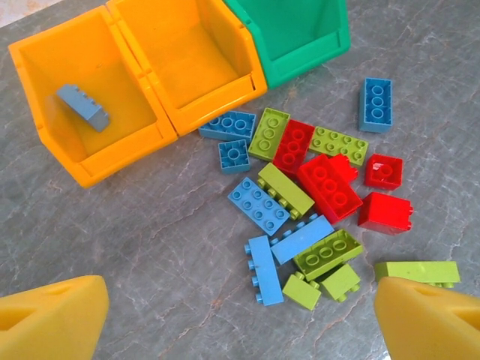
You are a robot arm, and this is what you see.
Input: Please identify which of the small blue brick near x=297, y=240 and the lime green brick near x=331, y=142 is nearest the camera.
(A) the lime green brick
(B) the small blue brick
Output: B
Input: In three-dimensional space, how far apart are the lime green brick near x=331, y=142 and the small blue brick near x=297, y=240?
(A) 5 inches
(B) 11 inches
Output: A
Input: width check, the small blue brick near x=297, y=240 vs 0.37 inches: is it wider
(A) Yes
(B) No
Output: A
